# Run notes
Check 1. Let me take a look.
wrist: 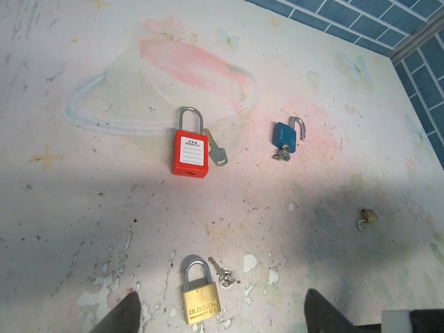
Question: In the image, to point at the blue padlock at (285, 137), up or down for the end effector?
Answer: Up

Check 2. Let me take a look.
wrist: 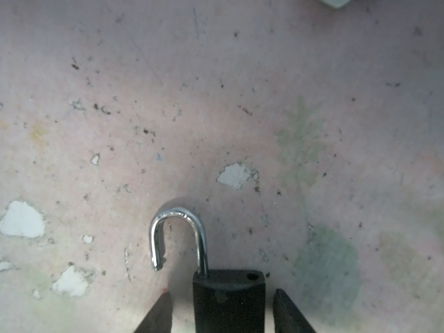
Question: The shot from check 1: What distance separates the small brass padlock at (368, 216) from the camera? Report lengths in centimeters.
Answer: 32.1 cm

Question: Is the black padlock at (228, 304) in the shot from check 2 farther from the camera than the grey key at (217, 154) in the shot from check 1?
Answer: Nope

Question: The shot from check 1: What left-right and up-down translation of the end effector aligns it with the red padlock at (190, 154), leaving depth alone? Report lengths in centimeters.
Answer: Left 3.2 cm and up 2.0 cm

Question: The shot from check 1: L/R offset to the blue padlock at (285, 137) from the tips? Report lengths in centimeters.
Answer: Right 10.2 cm

